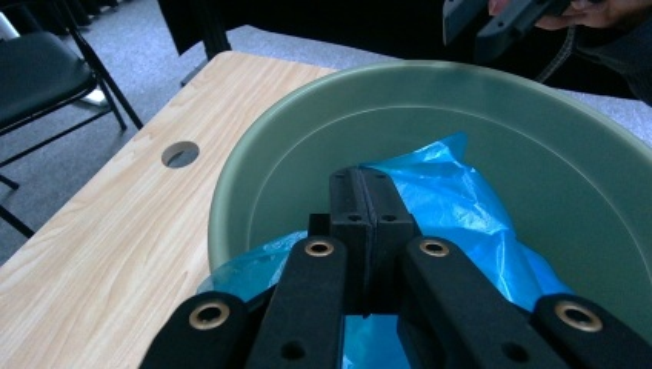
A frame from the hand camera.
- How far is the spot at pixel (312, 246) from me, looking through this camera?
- 73 mm, roughly.
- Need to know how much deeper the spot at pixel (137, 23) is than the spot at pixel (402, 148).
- Around 1689 mm deeper.
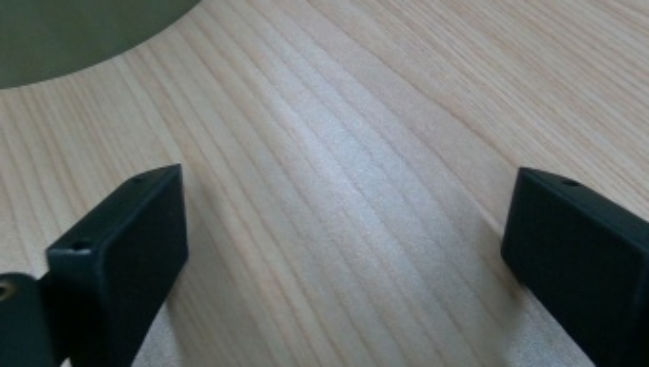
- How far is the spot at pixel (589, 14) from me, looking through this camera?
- 143 mm, roughly.
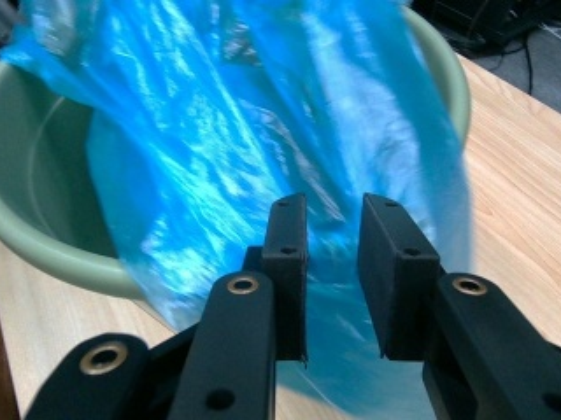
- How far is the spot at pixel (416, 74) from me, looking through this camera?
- 157 mm, roughly.
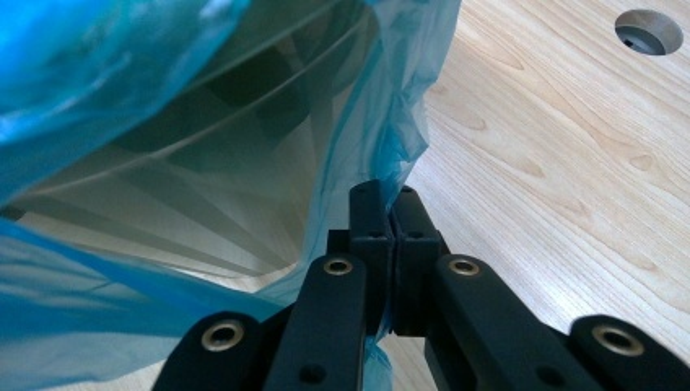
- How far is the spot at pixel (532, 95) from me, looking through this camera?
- 263 mm, roughly.
